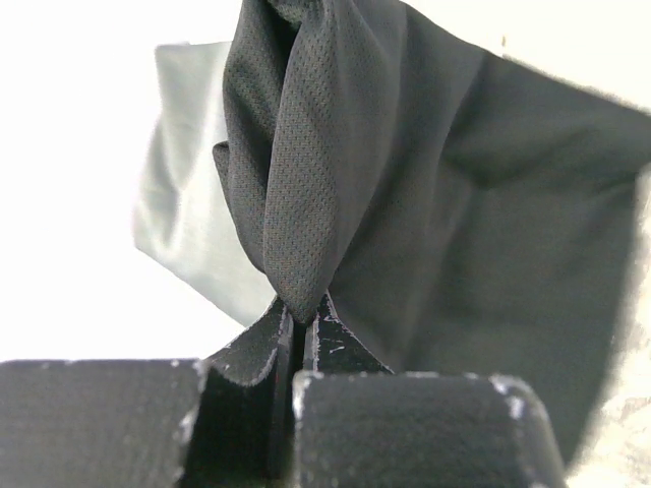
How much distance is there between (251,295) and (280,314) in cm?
17.2

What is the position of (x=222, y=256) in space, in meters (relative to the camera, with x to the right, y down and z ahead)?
(-0.073, 0.007, 0.285)

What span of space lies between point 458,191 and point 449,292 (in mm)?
60

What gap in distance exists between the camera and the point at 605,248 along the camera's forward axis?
227 millimetres

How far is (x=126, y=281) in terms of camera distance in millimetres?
379

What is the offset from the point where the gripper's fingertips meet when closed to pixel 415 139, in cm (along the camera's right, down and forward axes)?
(5.4, -7.4, 6.0)

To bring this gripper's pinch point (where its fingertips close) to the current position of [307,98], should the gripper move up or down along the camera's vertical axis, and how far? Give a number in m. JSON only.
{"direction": "up", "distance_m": 0.057}

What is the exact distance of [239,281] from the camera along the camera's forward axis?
280 mm

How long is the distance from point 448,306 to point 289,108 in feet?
0.544

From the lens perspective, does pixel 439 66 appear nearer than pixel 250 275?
Yes

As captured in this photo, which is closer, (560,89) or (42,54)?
(560,89)

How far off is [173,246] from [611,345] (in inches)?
11.79

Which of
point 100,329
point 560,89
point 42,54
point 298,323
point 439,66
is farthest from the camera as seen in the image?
point 100,329

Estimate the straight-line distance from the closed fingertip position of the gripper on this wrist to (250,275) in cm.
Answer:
13.3

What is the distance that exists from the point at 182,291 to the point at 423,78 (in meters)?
0.329

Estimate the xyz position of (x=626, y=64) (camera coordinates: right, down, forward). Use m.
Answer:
(0.178, -0.107, 0.232)

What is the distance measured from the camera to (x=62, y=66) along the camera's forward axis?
0.312 m

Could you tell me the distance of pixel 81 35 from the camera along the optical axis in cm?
31.8

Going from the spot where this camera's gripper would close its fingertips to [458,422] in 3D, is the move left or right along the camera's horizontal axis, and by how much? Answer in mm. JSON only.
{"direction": "right", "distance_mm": 16}

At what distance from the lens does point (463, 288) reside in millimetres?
233

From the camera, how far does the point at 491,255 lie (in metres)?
0.236

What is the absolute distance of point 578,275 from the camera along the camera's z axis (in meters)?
0.229

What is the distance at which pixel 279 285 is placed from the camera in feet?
0.357

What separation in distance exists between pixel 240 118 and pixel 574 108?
0.669 ft

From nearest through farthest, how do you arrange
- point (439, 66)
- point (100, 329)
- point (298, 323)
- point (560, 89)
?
1. point (298, 323)
2. point (439, 66)
3. point (560, 89)
4. point (100, 329)

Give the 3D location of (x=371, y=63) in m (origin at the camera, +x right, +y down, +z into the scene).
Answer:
(0.015, -0.057, 0.124)

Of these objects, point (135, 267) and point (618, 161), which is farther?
point (135, 267)
